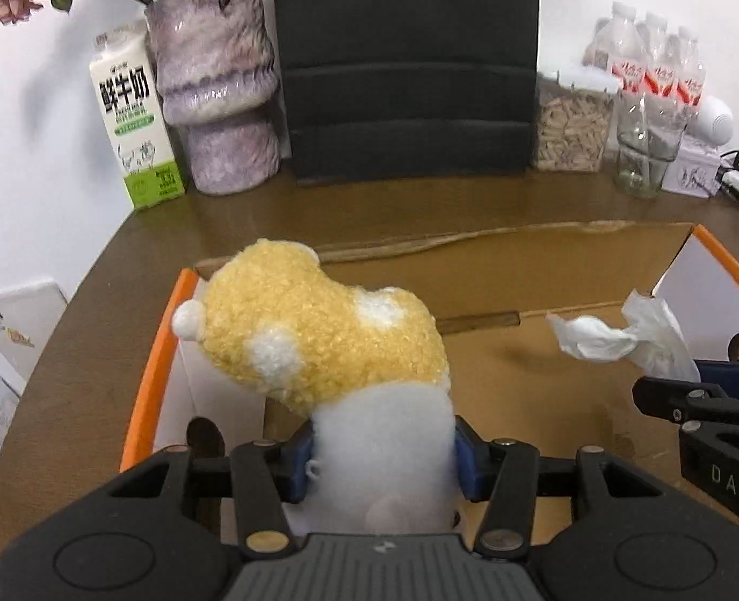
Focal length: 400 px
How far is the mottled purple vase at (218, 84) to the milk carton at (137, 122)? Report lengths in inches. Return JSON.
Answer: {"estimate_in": 4.8}
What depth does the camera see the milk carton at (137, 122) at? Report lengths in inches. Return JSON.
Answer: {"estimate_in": 14.8}
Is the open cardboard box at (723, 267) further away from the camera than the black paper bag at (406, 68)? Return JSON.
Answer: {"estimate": false}
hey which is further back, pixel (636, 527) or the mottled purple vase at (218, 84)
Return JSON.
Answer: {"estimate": "mottled purple vase at (218, 84)"}
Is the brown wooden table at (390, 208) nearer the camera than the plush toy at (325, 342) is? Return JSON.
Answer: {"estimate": false}
